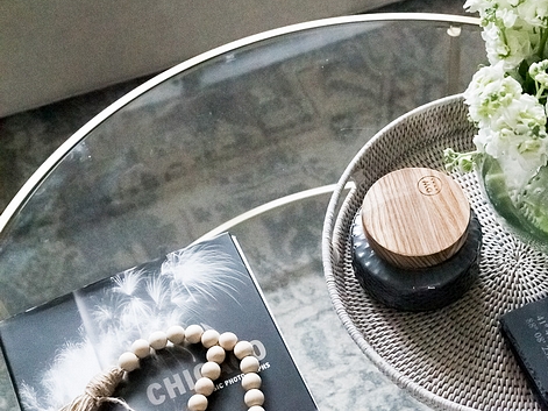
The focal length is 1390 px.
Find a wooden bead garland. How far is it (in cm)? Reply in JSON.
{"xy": [196, 405], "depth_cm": 118.0}
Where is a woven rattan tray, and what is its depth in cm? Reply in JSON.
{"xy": [514, 278], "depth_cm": 128.5}
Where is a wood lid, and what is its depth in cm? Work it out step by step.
Position in the image: (415, 217)
Opposite edges: (362, 215), (468, 218)
Size in the image = √((468 - 362)² + (218 - 215)²) = 106 px
Physical size ≈ 9.3 cm
Distance = focal length · physical size / size in the image = 1390 · 9.3 / 106 = 122.0 cm
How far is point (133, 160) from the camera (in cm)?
144.7
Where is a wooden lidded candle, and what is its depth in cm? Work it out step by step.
Position in the image: (415, 240)
Opposite edges: (414, 168), (418, 311)
Size in the image = √((418 - 414)² + (311 - 168)²) = 143 px
Physical size ≈ 12.7 cm
Distance = focal length · physical size / size in the image = 1390 · 12.7 / 143 = 123.4 cm
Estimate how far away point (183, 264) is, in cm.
128.6
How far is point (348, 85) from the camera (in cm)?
149.6
